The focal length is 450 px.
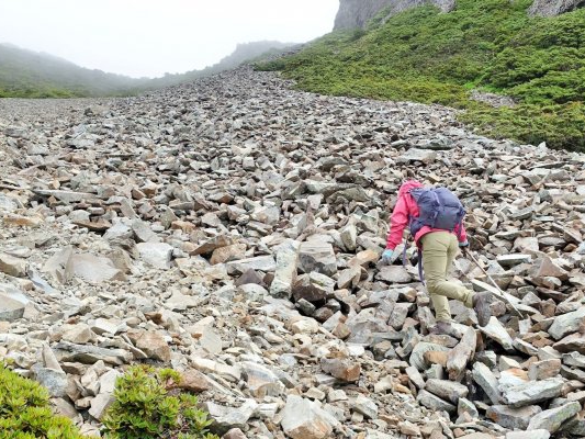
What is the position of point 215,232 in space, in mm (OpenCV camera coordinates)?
(-1706, 280, 10117)

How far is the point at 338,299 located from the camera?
7.52 meters

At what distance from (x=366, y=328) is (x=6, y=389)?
4541 millimetres

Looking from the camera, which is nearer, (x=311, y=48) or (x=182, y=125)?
(x=182, y=125)

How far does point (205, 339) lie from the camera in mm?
5558

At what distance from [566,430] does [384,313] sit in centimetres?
290

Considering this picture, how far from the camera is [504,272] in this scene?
7.89m

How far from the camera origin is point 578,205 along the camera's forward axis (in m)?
10.1

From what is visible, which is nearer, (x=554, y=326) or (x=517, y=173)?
(x=554, y=326)

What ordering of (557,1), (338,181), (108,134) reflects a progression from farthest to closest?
(557,1)
(108,134)
(338,181)

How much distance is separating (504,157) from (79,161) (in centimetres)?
1350

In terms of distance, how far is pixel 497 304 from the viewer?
6.94 m

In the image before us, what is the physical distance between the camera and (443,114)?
2243cm

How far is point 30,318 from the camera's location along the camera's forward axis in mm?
5256

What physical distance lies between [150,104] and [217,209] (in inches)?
838

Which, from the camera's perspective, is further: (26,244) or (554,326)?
(26,244)

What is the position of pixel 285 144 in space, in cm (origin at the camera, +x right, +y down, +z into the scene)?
(-23, -269, 1624)

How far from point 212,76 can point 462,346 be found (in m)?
49.0

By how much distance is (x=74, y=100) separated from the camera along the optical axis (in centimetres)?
3765

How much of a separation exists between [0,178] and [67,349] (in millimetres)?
8881

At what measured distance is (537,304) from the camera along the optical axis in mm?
7105

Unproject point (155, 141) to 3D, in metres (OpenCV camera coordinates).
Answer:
(-5.64, -3.23, 18.78)

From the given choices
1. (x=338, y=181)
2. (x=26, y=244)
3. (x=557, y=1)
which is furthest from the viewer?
(x=557, y=1)
